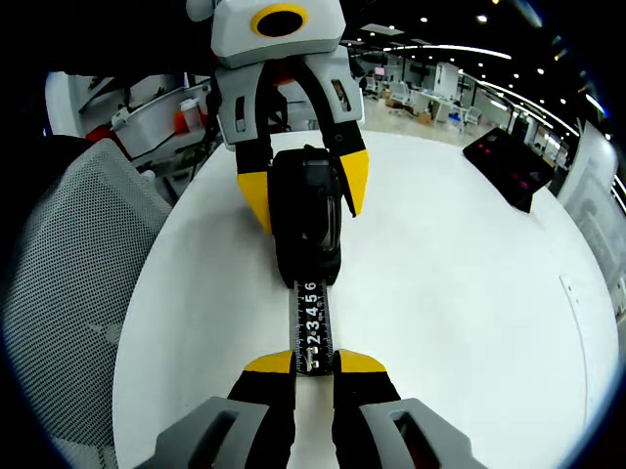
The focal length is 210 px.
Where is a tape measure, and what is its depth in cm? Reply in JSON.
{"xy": [311, 341], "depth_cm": 11.9}
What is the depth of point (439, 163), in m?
0.328
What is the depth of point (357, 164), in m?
0.134
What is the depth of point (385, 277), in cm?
16.4
